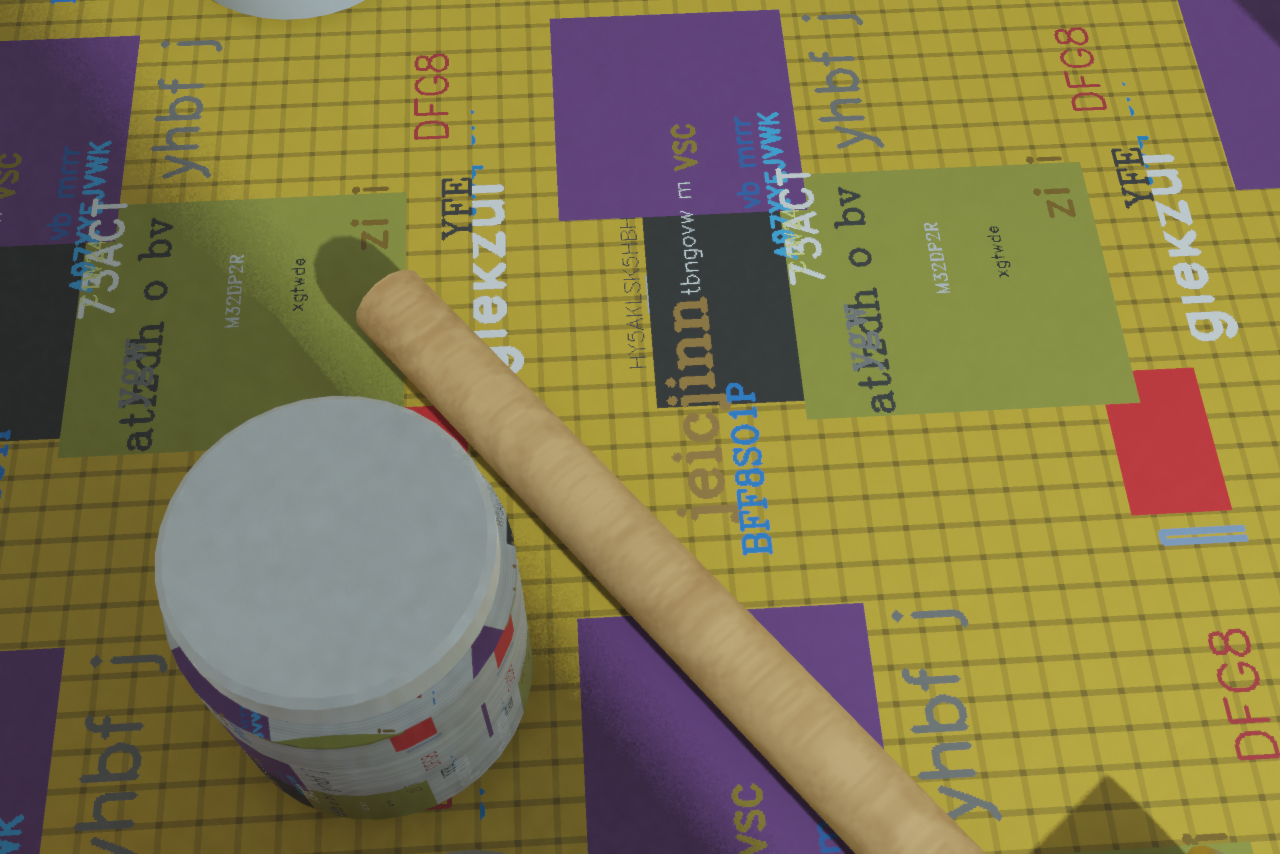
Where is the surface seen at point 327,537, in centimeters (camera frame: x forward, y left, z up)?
(33.7, 7.1, -2.5)

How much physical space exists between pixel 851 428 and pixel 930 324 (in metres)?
0.047

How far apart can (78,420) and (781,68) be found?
26.6 centimetres

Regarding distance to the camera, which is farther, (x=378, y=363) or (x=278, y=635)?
(x=378, y=363)

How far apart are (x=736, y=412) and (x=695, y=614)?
0.082 meters

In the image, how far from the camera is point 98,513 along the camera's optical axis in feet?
1.456

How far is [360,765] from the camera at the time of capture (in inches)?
13.76

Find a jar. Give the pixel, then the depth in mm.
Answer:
[348, 604], 329 mm

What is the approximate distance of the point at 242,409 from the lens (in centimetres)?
46.1

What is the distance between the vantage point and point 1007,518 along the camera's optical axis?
446 mm

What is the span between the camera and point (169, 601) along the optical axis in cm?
32.9

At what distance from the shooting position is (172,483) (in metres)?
0.449

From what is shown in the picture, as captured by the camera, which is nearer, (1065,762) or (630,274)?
(1065,762)

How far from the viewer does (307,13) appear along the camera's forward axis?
0.529 metres

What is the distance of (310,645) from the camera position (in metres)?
0.325

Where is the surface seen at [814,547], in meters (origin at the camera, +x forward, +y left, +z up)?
(0.441, -0.052, -0.036)

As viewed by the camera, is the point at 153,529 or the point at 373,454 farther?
the point at 153,529

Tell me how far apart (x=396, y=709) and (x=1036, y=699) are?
188 mm
